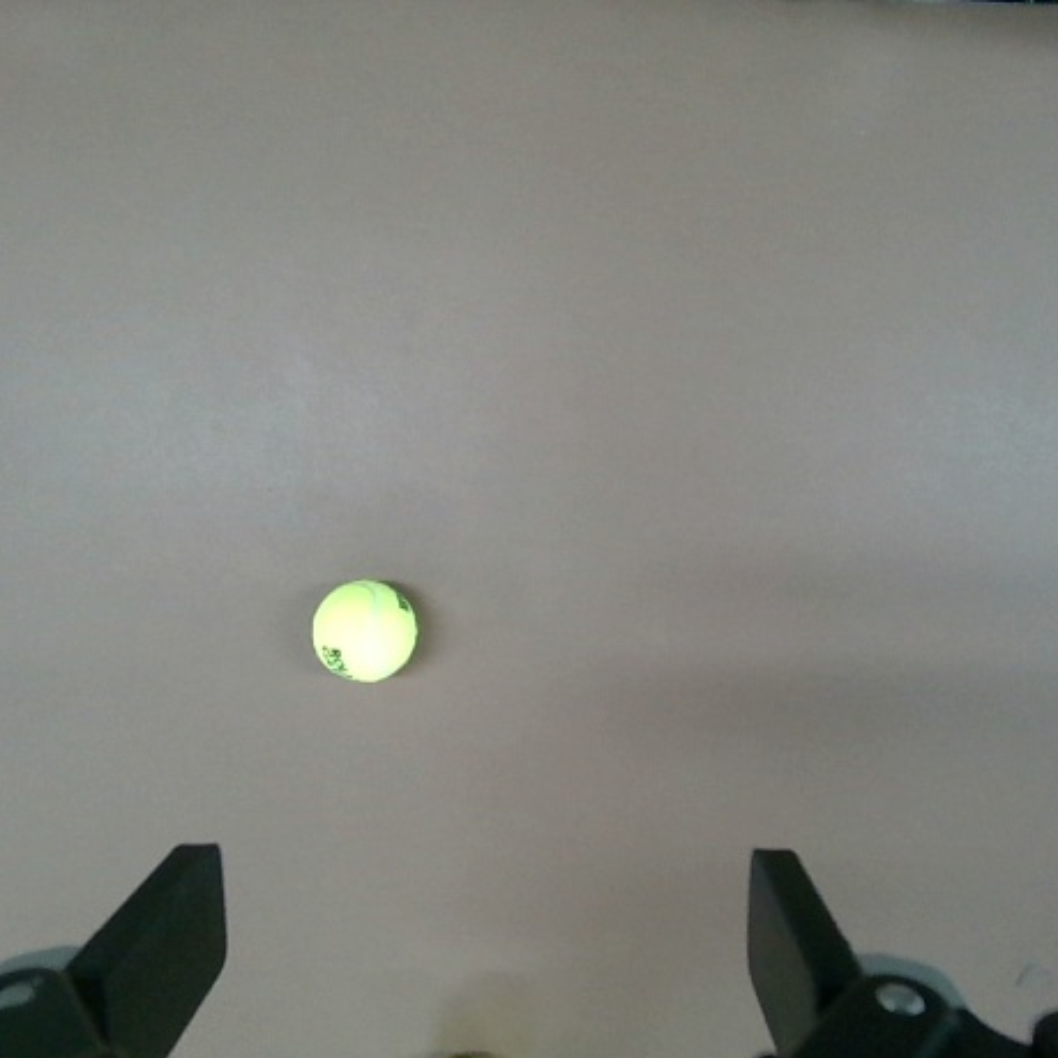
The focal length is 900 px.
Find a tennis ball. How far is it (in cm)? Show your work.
Pixel: (363, 621)
Endpoints: (314, 631), (416, 631)
Size in the image = 416 - 314 = 102 px
Real size ≈ 6.6 cm
Distance from the camera = focal length · real size / size in the image = 900 · 6.6 / 102 = 58.2 cm
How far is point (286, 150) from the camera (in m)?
0.605
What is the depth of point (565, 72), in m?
0.600
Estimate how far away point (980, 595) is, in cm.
63.3
